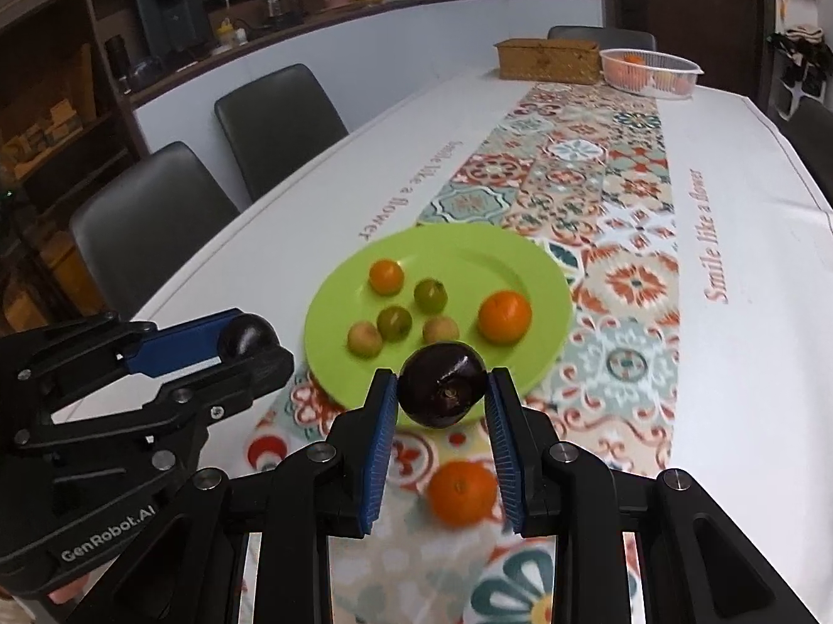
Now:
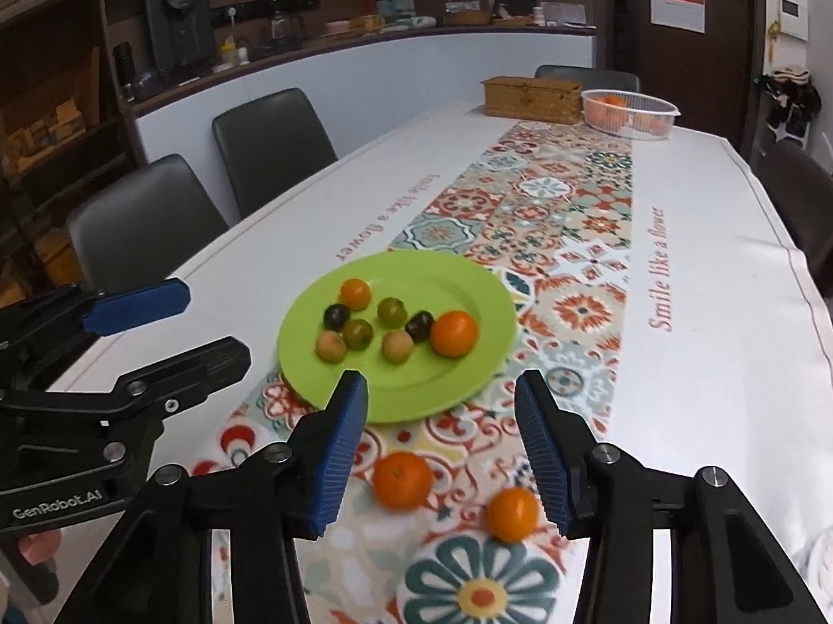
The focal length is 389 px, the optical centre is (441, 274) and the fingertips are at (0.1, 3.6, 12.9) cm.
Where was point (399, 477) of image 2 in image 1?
[460, 491]
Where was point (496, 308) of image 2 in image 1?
[546, 284]
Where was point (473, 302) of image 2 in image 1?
[519, 278]
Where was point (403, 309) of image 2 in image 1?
[443, 291]
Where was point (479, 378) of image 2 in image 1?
[538, 365]
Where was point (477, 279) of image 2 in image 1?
[521, 252]
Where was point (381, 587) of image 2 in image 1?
[444, 611]
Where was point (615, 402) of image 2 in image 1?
[680, 384]
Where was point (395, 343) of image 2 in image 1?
[439, 330]
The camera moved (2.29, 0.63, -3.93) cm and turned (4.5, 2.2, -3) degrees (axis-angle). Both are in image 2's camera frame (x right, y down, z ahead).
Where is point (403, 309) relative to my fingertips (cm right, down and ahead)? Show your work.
Match in image 1: (443, 291)
Lens distortion: small
Without the rotation = (443, 291) rotated by (-4.5, -2.2, 3) degrees = (426, 321)
Disparity in x = 426 - 403 = 23 px
Pixels from centre = 426 - 441 = -15 px
Depth = (focal length · move right - pixels from centre · move ahead) / disparity = (389 · 2.29 - (-15) · (-3.93)) / 23 = (890.81 - 58.95) / 23 = 831.86 / 23 = 36.2 cm
Right of the camera = (x - centre x) · depth / focal length = (403 - 441) · 36.2 / 389 = -3.5 cm
Down from the camera = (y - centre y) · depth / focal length = (309 - 274) · 36.2 / 389 = 3.3 cm
From the fingertips = (right, down, depth) - fingertips = (-3.5, 3.3, 36.2) - (0.1, 3.6, 12.9) = (-3.6, -0.3, 23.3) cm
Would the fingertips close on that exact spot? no
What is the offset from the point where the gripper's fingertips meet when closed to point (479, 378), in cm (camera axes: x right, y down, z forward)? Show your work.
Match in image 1: (538, 365)
Lens distortion: too large to triangulate
Depth by eye ≈ 28.7 cm
Right of the camera ≈ 2.9 cm
Down from the camera ≈ 7.9 cm
From the fingertips = (right, down, depth) - fingertips = (2.9, 7.9, 28.7) - (0.1, 3.6, 12.9) = (2.8, 4.3, 15.8) cm
Would the fingertips close on that exact spot? no
